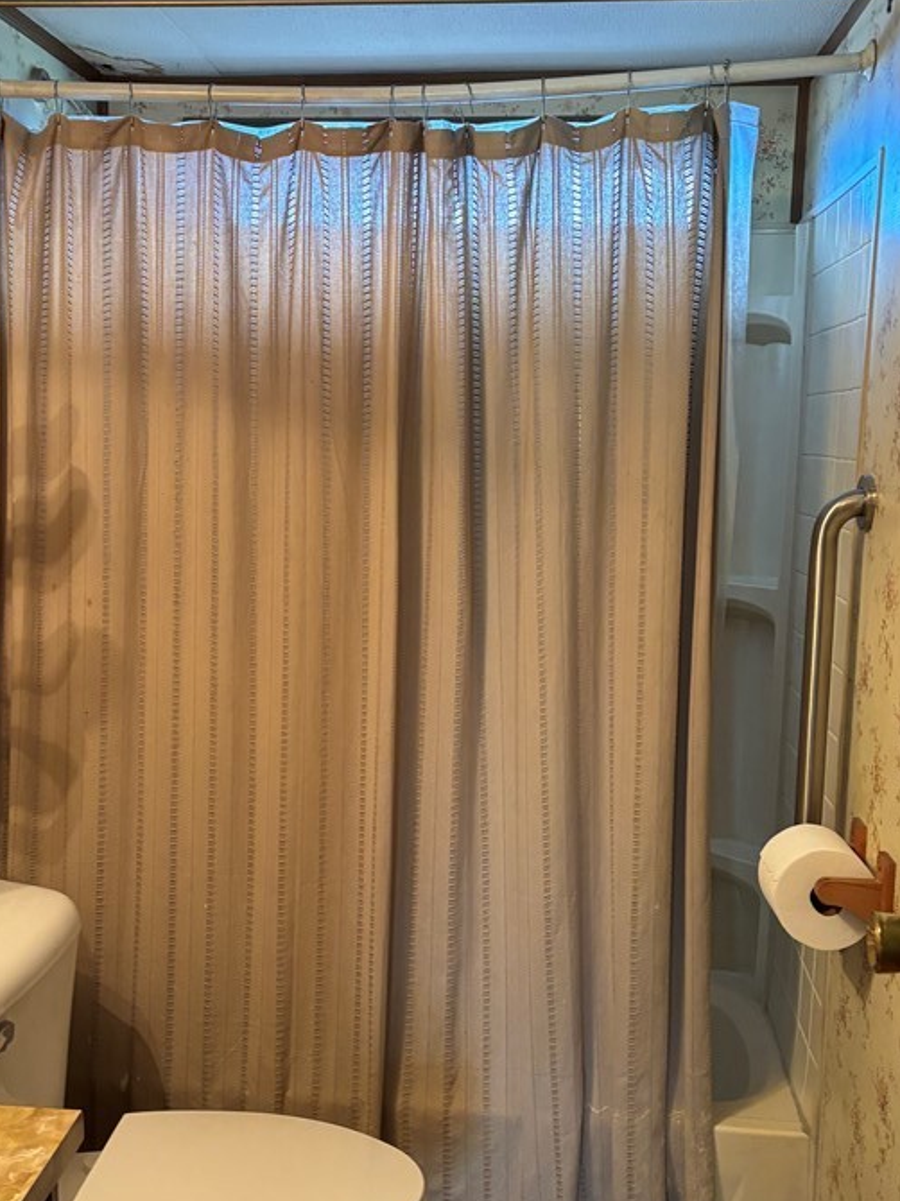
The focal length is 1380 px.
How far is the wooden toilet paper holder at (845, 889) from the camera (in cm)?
179.5
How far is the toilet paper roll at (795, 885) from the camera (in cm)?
179.3
